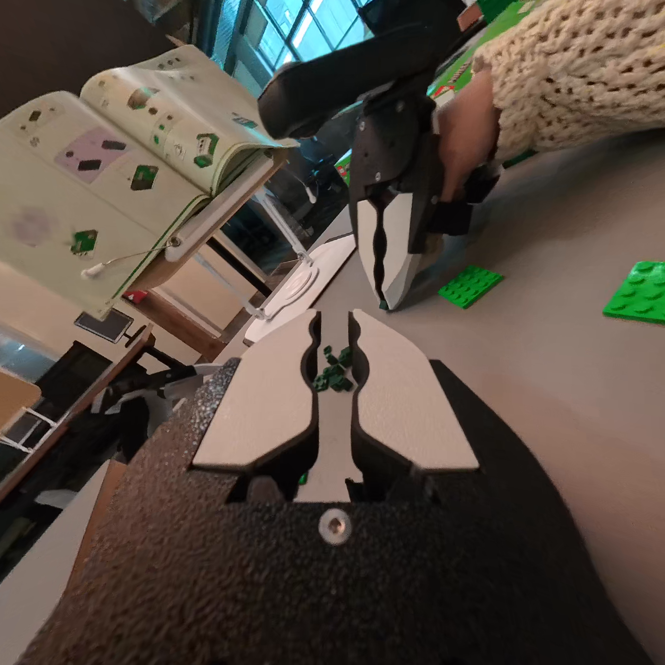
Q1. What is the direct line distance between pixel (172,186) and the open instruction booklet at (108,162)? Use inches. Just the number.
A1. 2.5

Q2. From this vantage point, how far off is pixel (491,358)? Use inches. Just the number.
A2. 6.1

Q3. i need the depth for the open instruction booklet at (108,162)
Use inches. Just the number.
A3. 11.7

Q4. Checking: how far is pixel (661,108) from my camera right now? Use inches. Just the number.
A4. 6.0

